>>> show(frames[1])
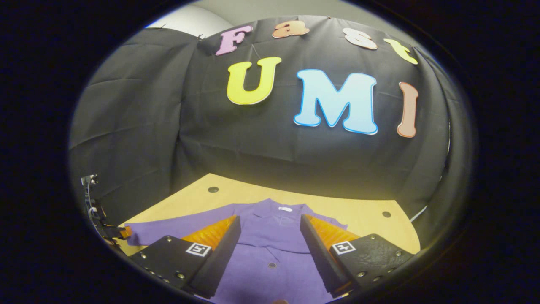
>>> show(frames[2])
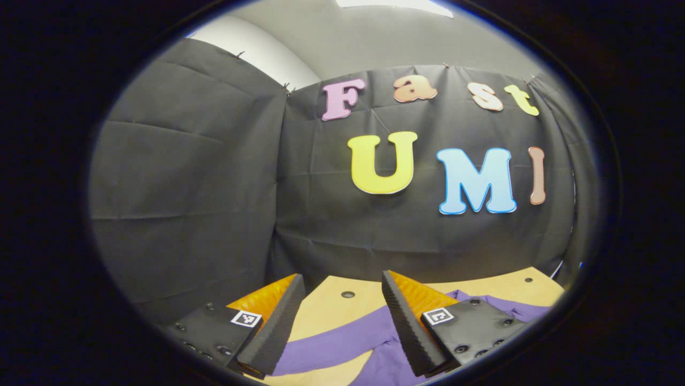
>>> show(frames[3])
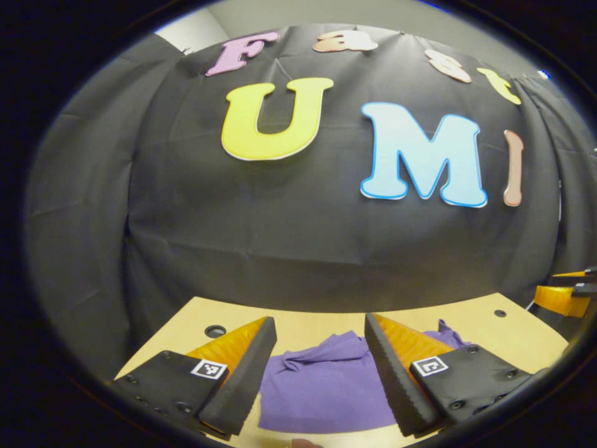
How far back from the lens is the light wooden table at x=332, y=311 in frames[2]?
48.1 cm.
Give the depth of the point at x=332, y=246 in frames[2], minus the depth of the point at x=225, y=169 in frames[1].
11.3 cm.
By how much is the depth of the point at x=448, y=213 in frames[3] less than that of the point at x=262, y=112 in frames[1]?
18.0 cm.
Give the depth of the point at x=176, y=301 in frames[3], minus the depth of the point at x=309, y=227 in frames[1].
52.8 cm.
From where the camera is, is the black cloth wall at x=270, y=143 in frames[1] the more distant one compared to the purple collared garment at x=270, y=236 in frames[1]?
Yep.
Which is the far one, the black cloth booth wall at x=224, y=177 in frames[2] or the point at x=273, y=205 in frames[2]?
The point at x=273, y=205 in frames[2].
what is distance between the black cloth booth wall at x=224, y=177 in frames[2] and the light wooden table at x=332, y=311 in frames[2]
88.6 cm.
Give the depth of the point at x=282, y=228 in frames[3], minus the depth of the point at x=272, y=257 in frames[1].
27.0 cm.
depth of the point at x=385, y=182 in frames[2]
78.8 cm.
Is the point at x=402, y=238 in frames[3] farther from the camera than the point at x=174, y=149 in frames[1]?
Nope.
